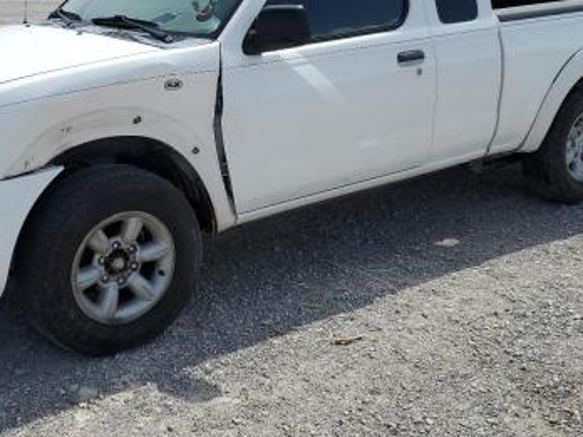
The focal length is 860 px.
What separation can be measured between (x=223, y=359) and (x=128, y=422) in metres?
0.62

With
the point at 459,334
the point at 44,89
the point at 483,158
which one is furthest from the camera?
the point at 483,158

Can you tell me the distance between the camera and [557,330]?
4.15 m

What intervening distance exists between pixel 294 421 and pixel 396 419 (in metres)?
0.39

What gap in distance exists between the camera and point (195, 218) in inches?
151

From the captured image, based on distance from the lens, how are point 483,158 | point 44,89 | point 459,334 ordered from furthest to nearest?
1. point 483,158
2. point 459,334
3. point 44,89

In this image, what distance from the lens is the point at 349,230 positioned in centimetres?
535

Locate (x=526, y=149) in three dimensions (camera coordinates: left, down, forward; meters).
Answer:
(-1.49, -0.44, 5.62)

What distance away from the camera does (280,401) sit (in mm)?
3468

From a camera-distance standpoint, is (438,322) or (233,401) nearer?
(233,401)

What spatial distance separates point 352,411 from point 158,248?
1070 mm

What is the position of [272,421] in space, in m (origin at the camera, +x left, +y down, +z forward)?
(0.08, 0.76, 3.33)

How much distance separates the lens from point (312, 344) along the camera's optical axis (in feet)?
12.9

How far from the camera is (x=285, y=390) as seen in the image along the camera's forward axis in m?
3.54

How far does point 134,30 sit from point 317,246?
1.70 m

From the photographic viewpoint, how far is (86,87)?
3422 mm

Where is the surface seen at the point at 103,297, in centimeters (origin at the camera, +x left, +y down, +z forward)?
(80, 34, 365)

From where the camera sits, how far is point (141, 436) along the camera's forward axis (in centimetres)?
320

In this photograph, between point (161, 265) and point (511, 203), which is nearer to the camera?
point (161, 265)

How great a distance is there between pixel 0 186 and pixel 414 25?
2459mm

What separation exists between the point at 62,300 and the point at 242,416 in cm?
85

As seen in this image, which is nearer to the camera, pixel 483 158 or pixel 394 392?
pixel 394 392

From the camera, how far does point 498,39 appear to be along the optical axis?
5091 millimetres
